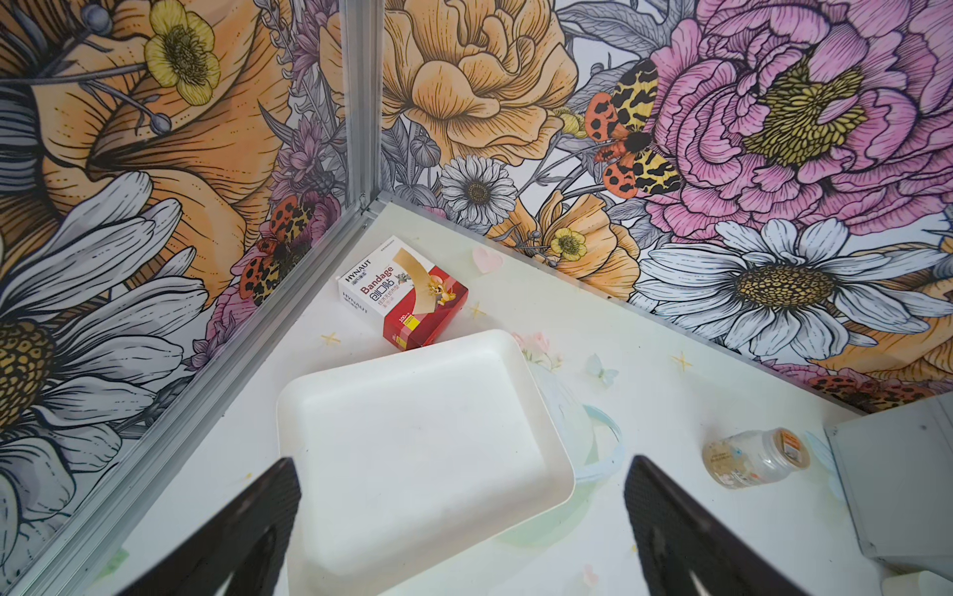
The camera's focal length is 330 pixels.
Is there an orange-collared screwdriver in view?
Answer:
no
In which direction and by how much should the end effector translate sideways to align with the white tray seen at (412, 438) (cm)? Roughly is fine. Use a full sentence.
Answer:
The sideways correction needed to align the end effector with the white tray seen at (412, 438) is 6 cm to the left.
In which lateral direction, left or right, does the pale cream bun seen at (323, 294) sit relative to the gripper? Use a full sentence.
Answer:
I can't see the pale cream bun here.
